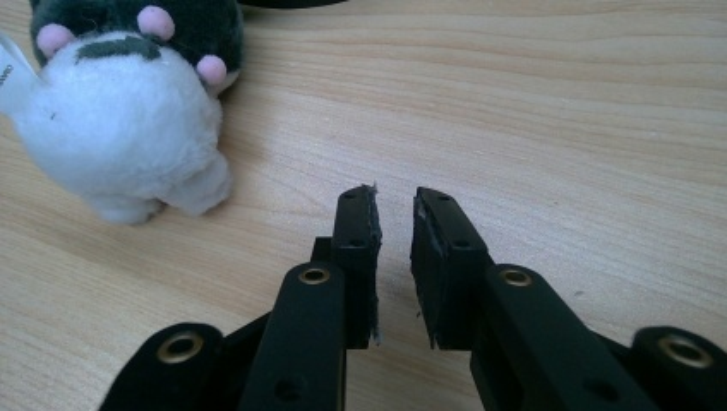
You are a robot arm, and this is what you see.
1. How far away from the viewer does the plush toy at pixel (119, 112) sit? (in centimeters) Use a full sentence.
The plush toy at pixel (119, 112) has a depth from the camera of 9.8 cm.
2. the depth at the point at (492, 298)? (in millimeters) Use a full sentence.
Relative to the camera, the point at (492, 298) sits at a depth of 67 mm.
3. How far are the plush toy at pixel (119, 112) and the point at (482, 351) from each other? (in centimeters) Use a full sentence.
The point at (482, 351) lies at a distance from the plush toy at pixel (119, 112) of about 10.5 cm.
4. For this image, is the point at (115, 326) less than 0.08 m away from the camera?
nope
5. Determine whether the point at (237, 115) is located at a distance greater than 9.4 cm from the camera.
yep
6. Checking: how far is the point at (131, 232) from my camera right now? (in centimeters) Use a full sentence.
The point at (131, 232) has a depth from the camera of 13.7 cm.
